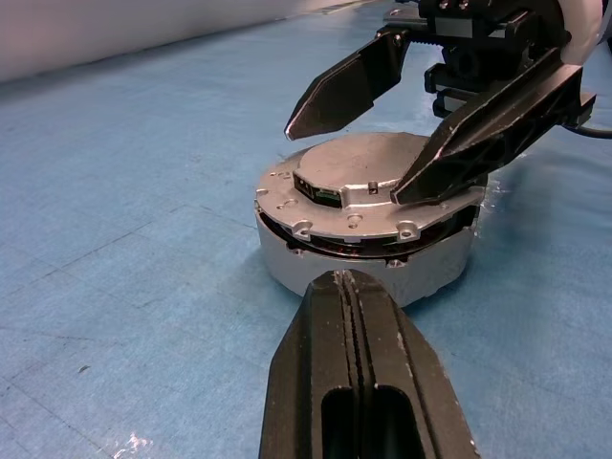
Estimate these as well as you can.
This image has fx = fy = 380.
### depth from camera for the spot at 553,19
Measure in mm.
140

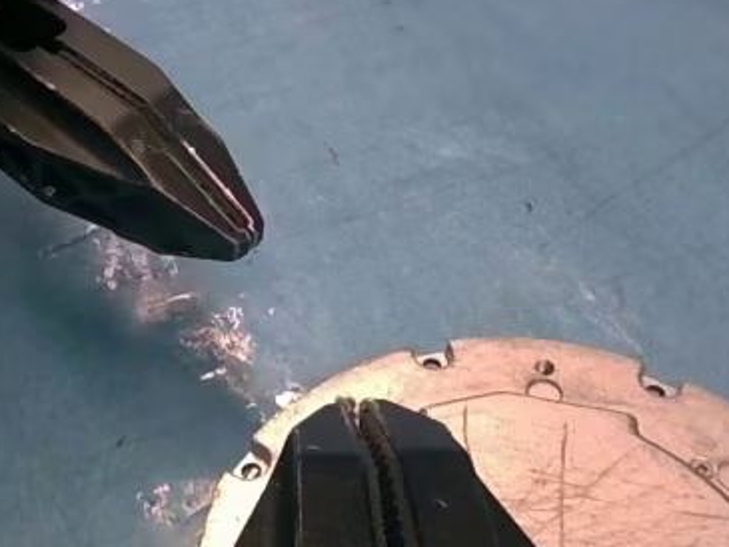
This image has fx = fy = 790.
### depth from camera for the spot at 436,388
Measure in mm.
129

